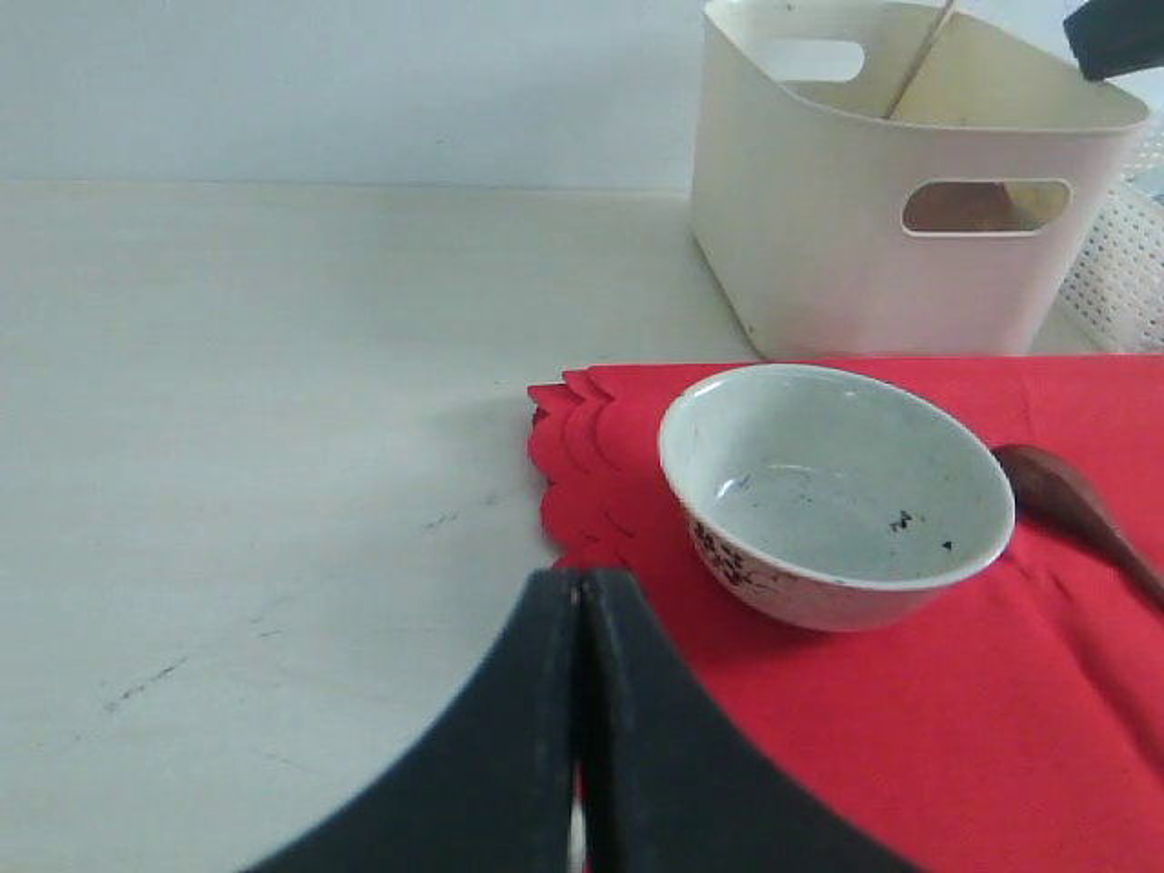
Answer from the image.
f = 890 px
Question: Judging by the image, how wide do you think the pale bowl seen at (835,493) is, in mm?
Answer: about 110mm

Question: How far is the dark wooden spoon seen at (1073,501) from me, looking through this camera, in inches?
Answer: about 14.9in

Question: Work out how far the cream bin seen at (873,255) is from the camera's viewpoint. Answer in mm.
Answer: about 417mm

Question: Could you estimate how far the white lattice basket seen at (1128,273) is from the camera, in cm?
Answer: about 50.0cm

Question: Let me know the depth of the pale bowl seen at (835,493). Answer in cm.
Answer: about 39.6cm

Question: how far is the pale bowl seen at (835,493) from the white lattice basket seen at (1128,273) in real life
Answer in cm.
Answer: about 24.4cm

